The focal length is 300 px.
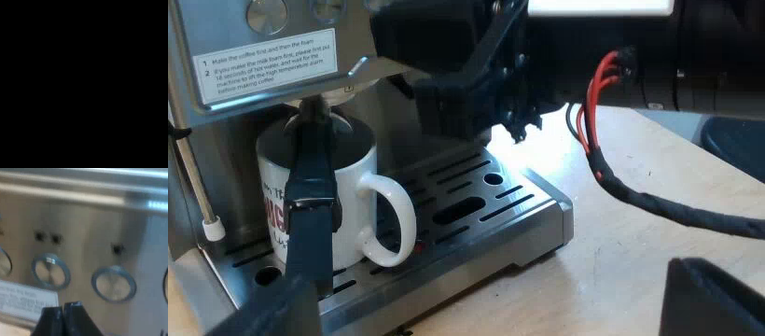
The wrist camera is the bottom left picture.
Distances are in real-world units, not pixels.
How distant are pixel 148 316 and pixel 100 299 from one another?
2.3cm

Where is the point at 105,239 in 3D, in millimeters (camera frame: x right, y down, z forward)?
(9, -5, 125)

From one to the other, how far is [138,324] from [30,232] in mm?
67

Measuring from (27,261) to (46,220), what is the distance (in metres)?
0.03

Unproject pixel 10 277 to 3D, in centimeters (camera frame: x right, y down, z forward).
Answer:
(-3.7, 1.3, 15.3)

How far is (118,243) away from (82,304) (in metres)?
0.04

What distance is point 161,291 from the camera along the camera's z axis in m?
0.13

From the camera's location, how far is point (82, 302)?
0.15 m

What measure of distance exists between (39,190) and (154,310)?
0.238 feet

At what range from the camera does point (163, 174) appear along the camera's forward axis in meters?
0.11

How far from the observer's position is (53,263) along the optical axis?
0.458ft

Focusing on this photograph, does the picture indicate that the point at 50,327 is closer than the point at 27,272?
Yes

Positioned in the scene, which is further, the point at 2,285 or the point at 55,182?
the point at 2,285

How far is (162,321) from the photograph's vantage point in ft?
0.46

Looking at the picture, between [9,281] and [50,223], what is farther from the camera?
[9,281]

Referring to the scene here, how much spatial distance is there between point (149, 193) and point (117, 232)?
0.02 metres

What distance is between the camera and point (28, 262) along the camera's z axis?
0.14 m

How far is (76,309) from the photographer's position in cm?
10.8

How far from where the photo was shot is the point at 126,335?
0.501 ft

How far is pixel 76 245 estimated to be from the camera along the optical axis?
0.13 m

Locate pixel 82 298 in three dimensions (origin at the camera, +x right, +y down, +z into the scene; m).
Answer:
(0.000, 0.023, 0.147)

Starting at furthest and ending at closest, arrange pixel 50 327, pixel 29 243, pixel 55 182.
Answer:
pixel 29 243 → pixel 55 182 → pixel 50 327

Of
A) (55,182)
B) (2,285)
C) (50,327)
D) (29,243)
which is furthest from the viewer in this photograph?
(2,285)
